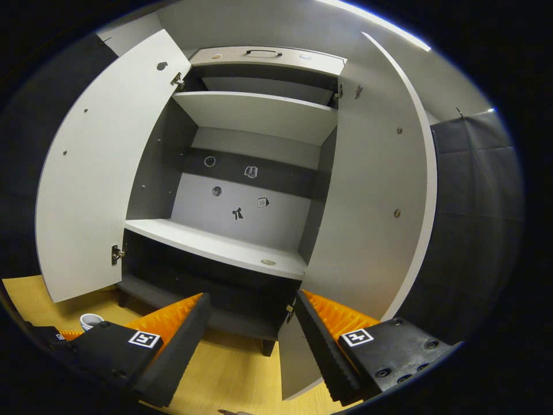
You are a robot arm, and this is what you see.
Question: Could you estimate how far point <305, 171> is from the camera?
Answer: approximately 24.1 inches

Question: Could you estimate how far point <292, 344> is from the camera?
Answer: approximately 10.9 inches

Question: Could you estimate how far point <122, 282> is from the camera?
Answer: approximately 14.0 inches

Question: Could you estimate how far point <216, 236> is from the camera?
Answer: approximately 21.6 inches

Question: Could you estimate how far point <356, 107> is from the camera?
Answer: approximately 10.6 inches

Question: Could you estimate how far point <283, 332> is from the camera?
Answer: approximately 14.2 inches

